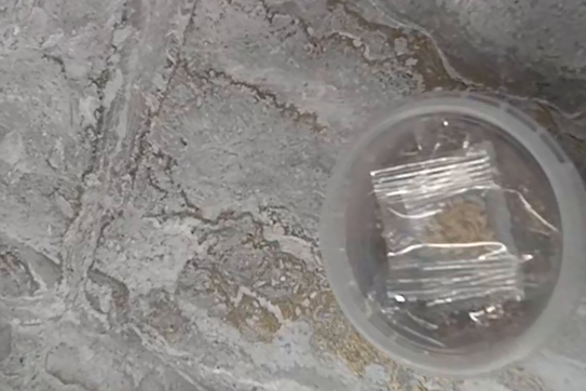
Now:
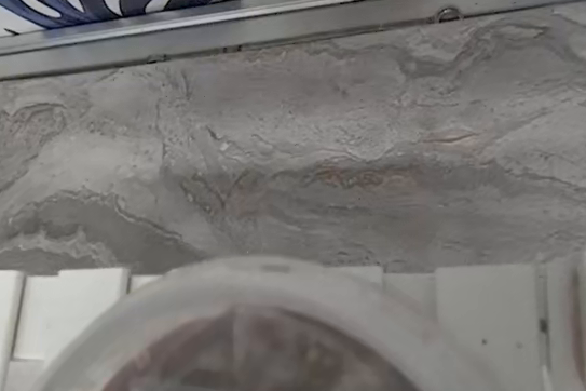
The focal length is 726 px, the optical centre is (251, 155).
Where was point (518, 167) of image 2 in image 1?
out of view
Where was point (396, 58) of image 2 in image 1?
out of view
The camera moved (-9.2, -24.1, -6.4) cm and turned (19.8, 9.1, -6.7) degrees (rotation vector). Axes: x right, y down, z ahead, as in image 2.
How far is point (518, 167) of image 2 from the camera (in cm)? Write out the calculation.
In image 1: out of view, so can't triangulate
Estimated depth ≈ 44.0 cm
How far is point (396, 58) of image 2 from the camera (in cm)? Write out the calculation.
In image 1: out of view, so can't triangulate
Estimated depth ≈ 49.9 cm
